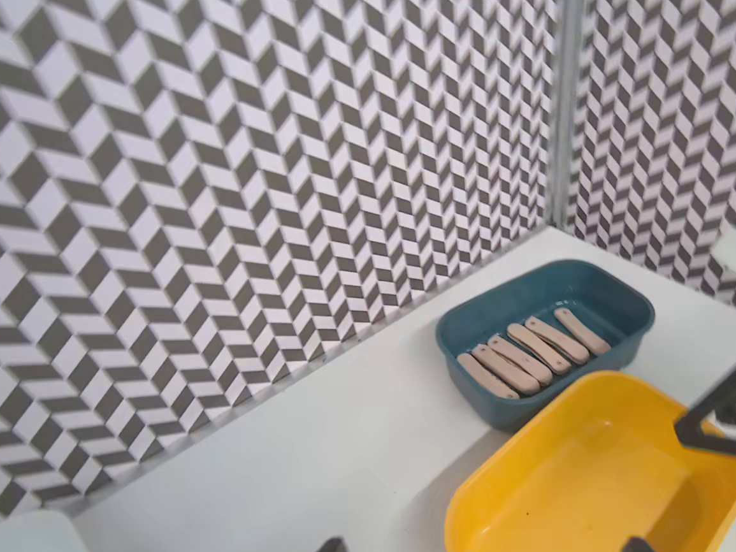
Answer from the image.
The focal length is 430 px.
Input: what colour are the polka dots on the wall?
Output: the wall doesn't have polka dots, it has a grey and white zigzag pattern.
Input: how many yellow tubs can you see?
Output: there's one yellow tub.
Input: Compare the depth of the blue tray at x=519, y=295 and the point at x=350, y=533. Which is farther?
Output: blue tray at x=519, y=295
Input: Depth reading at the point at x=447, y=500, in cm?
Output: 38.1
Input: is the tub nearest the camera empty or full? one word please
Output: empty
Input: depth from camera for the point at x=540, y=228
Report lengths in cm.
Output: 72.9
